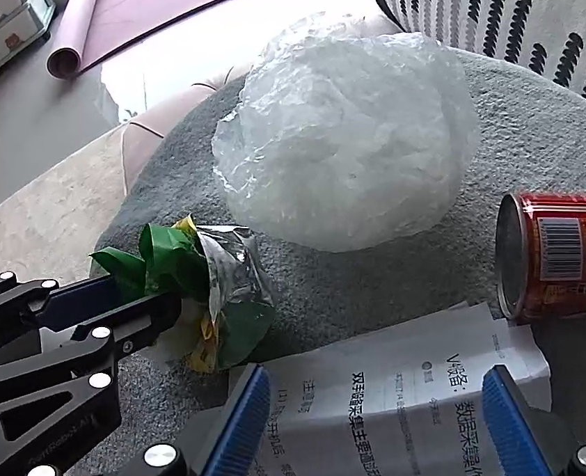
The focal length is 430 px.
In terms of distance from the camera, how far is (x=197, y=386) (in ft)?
0.743

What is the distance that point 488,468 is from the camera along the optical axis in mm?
164

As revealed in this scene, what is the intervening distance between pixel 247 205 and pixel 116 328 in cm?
9.4

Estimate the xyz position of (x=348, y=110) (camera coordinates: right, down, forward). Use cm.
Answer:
(2.4, -5.9, 19.3)

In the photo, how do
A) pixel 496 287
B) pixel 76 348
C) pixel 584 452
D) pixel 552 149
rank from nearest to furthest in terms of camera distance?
pixel 584 452, pixel 76 348, pixel 496 287, pixel 552 149

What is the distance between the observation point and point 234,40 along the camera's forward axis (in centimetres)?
112.9

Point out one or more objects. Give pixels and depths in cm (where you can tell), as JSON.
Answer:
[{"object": "clear plastic bag", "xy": [342, 138]}, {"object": "rolled mat", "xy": [74, 27], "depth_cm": 135.0}]

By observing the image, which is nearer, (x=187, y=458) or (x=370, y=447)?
(x=187, y=458)

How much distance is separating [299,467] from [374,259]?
0.122m

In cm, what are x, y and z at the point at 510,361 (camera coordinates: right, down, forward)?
(9.6, 5.5, 16.8)

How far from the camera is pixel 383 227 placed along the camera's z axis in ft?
0.732

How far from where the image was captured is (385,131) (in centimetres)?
19.8

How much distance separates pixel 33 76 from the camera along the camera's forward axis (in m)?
1.488

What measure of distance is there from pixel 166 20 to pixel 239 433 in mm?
1529

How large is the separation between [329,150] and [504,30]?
0.436 m

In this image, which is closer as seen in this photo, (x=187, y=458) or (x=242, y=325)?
(x=187, y=458)

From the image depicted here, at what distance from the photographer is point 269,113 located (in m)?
0.206

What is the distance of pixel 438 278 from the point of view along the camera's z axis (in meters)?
0.225
